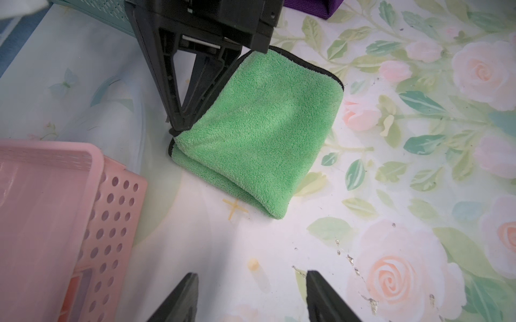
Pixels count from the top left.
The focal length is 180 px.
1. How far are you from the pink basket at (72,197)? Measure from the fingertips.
256 mm.
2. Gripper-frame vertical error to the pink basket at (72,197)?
43 mm down.
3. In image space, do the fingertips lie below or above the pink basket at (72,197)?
Below.
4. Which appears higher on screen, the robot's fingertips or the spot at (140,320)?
The robot's fingertips.
